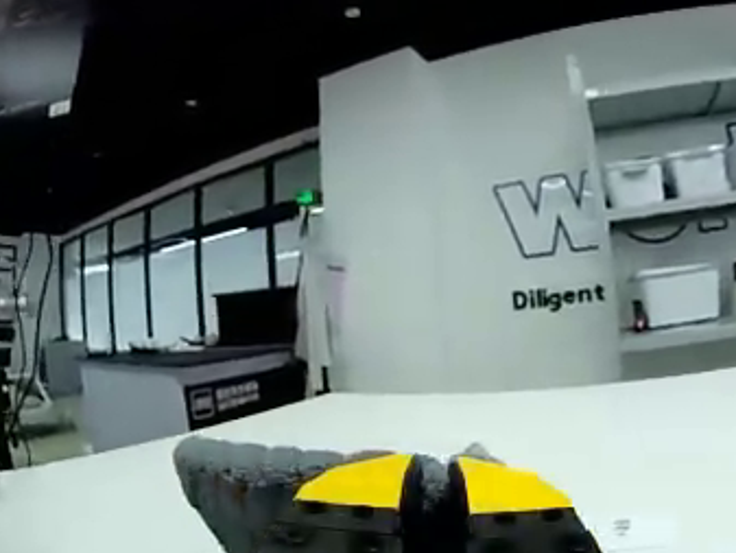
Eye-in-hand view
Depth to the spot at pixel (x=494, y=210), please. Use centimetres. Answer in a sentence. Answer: The spot at pixel (x=494, y=210) appears at a camera distance of 260.1 cm.
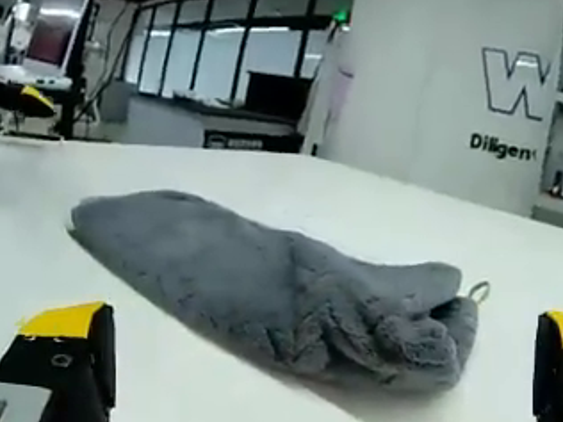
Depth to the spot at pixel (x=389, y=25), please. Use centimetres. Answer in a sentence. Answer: The spot at pixel (x=389, y=25) appears at a camera distance of 253.1 cm.
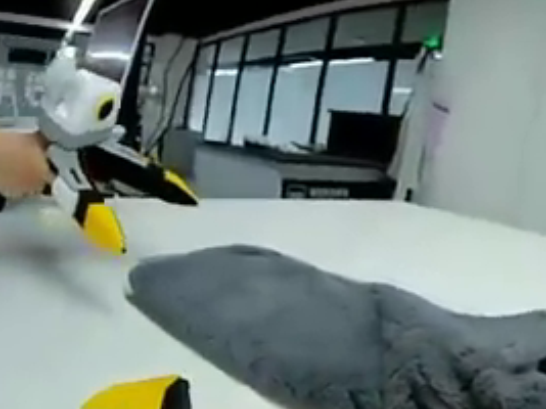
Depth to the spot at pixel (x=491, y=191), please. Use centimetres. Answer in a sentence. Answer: The spot at pixel (x=491, y=191) appears at a camera distance of 248.3 cm.
